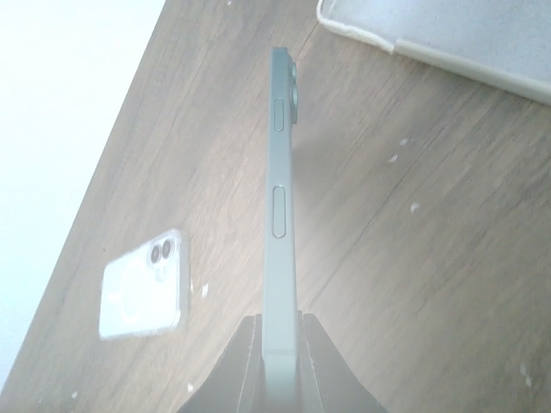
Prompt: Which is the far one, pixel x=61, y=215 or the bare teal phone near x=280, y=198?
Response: Pixel x=61, y=215 is deeper.

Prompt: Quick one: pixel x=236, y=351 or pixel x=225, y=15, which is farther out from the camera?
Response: Pixel x=225, y=15, by depth.

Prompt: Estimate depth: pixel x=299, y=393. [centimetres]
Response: The camera is 7.4 cm from pixel x=299, y=393.

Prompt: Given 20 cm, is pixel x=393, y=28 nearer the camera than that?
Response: Yes.

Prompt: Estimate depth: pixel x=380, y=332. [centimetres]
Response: 13.9 cm or so.

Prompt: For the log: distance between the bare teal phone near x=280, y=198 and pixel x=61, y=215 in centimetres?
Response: About 50.5 cm.

